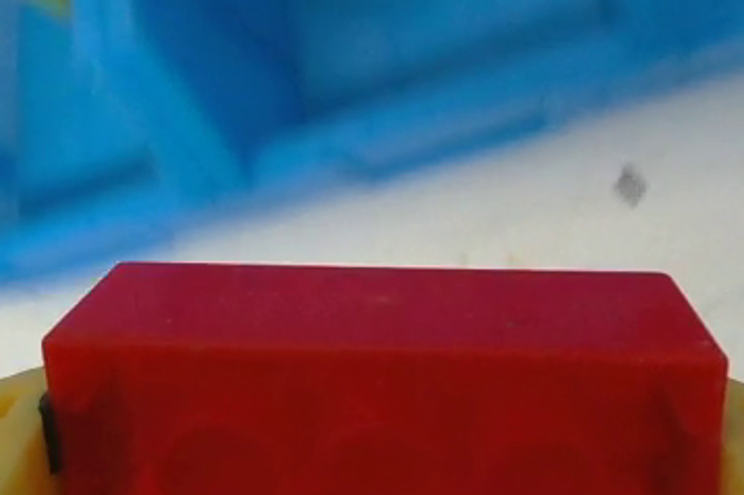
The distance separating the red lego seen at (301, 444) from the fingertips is 2.3 cm.
